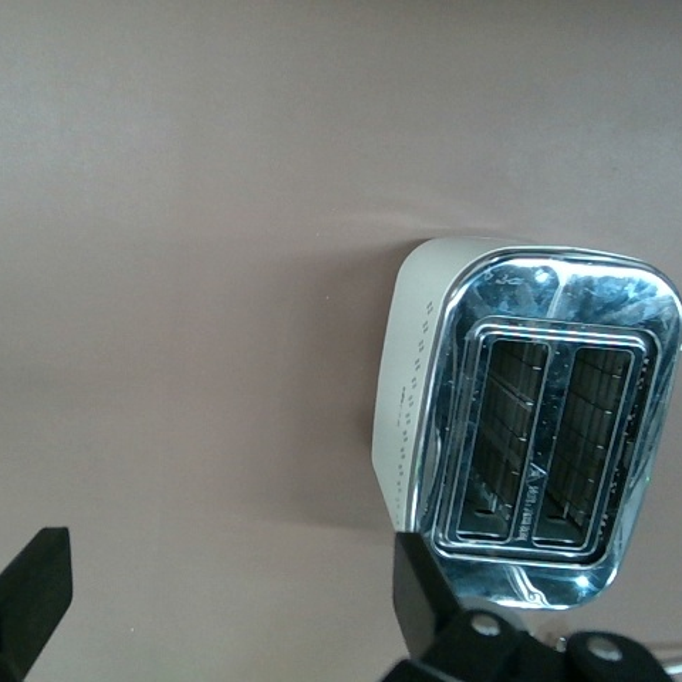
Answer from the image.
- Must the end effector translate rightward to align with the cream toaster at <533, 412>?
A: No
B: Yes
- B: Yes
- The cream toaster at <533, 412> — how far ahead of the fingertips along the approach axis?
A: 10.5cm
B: 18.9cm
- B: 18.9cm
